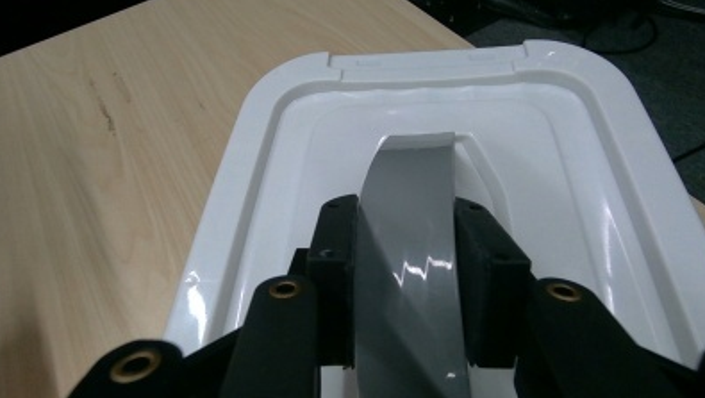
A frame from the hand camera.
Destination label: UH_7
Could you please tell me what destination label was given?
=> UH_7
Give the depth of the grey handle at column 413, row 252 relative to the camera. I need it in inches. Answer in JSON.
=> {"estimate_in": 3.3}
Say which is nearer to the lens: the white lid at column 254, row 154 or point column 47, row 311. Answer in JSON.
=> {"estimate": "white lid at column 254, row 154"}
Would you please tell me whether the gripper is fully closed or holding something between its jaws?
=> Partly open, around a grey strip
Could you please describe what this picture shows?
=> Two black gripper jaws are on either side of a shiny grey strip, above a white plastic lid or container on a light wood-look surface.
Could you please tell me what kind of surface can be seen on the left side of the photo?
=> It is a light surface with a wood-grain look.
